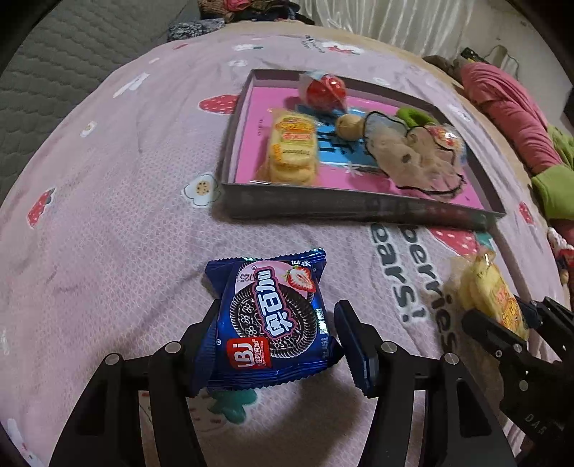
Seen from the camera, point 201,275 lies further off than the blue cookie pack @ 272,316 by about 1.4 inches.
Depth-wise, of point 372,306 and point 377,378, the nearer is point 377,378.
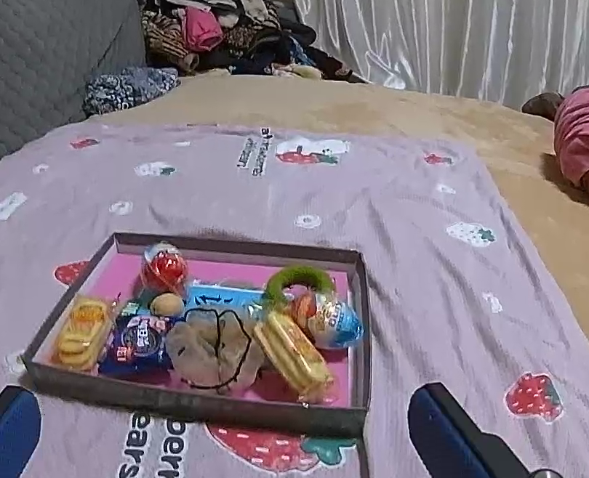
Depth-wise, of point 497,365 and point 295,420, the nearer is point 295,420.
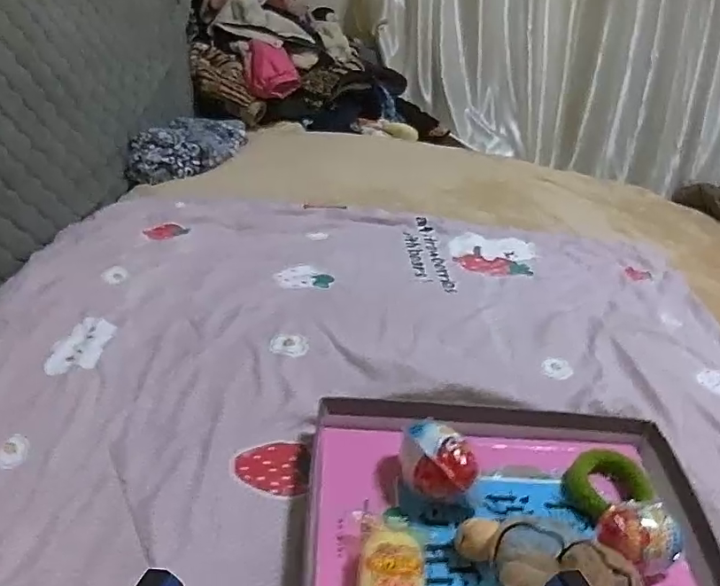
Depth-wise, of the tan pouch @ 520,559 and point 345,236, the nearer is the tan pouch @ 520,559.
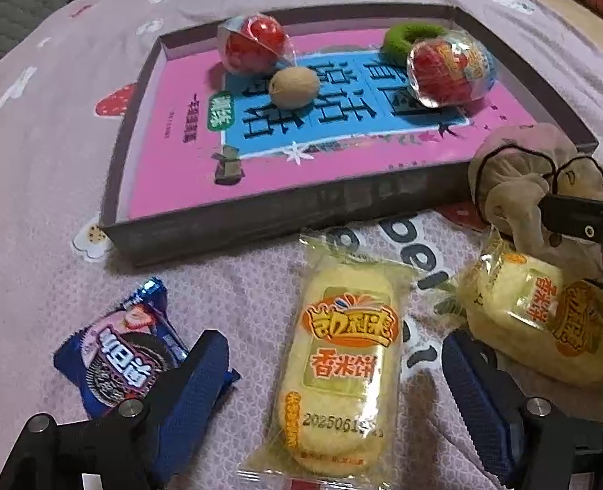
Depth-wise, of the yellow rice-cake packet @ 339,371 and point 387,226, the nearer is the yellow rice-cake packet @ 339,371.
